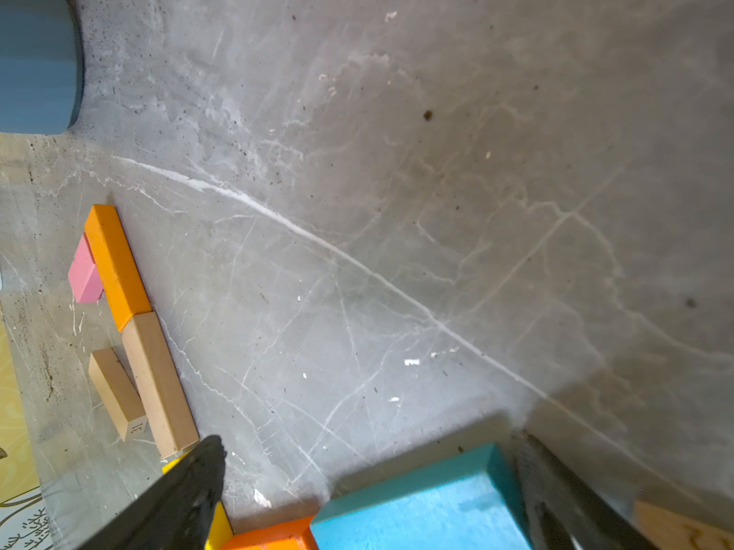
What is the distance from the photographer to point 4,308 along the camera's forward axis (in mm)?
500

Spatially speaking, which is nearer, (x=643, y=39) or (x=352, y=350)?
(x=643, y=39)

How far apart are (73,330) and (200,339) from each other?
25.0cm

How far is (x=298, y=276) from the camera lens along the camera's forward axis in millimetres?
146

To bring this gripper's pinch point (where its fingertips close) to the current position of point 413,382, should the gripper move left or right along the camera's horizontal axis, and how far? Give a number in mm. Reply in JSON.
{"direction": "right", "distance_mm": 18}

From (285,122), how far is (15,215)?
51.1cm

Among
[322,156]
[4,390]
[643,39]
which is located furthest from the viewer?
[4,390]

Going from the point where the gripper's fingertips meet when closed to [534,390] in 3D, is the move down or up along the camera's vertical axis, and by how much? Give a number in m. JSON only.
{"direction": "up", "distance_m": 0.018}

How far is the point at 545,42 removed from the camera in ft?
0.287

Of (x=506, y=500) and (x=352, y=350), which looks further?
(x=352, y=350)

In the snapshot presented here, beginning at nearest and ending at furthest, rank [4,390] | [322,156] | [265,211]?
[322,156], [265,211], [4,390]

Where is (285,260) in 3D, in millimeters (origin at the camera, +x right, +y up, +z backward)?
(-39, 6, -149)

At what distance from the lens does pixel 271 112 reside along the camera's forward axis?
14.5 centimetres

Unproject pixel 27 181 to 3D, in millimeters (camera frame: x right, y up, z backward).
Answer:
(-406, 104, -365)

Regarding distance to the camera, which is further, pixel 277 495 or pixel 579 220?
pixel 277 495

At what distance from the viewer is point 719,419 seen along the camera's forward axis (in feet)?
0.249

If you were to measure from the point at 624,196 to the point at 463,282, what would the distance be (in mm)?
47

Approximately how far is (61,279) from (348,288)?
1.276 feet

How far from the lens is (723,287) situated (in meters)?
0.073

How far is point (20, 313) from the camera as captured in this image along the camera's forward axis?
0.449 metres

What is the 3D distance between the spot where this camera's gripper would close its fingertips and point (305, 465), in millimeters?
79

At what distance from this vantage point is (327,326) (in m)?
0.139

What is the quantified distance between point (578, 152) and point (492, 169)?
0.022 metres

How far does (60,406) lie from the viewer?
0.386 meters

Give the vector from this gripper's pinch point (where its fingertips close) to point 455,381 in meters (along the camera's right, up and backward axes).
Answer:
(0.032, 0.016, -0.015)

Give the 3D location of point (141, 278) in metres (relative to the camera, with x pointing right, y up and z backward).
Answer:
(-0.169, -0.003, -0.229)
